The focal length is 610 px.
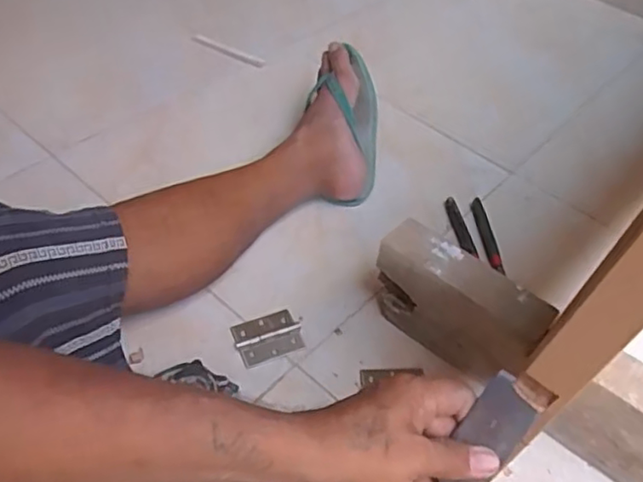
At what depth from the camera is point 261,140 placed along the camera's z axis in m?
1.043

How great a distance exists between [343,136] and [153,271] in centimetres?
34.9

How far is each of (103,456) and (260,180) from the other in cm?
46.1

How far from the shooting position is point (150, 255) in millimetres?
662

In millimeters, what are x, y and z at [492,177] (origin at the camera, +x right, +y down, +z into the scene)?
(266, -99, 962)

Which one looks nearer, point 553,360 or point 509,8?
point 553,360

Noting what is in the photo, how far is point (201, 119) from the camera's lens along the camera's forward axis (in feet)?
3.376

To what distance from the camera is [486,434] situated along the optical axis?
42.6 cm

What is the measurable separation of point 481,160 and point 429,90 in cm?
19.0

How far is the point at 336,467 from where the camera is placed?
0.381m

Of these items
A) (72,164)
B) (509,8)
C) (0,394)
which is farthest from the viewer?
(509,8)

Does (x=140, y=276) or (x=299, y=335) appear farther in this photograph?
(x=299, y=335)

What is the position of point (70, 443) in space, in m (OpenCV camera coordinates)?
(-0.146, 0.118, 0.355)

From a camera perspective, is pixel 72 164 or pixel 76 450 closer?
pixel 76 450

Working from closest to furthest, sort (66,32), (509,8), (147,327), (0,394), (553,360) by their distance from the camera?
(0,394) → (553,360) → (147,327) → (66,32) → (509,8)

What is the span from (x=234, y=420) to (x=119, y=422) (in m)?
0.068

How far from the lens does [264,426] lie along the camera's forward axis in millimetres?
382

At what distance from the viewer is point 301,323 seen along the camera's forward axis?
74.4 cm

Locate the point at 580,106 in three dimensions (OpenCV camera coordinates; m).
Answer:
(0.469, -0.244, 1.122)

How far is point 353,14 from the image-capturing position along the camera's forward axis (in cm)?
125.3

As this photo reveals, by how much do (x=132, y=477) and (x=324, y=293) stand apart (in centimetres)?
42.4

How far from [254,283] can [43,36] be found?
738 mm

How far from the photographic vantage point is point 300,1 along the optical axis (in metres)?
1.309
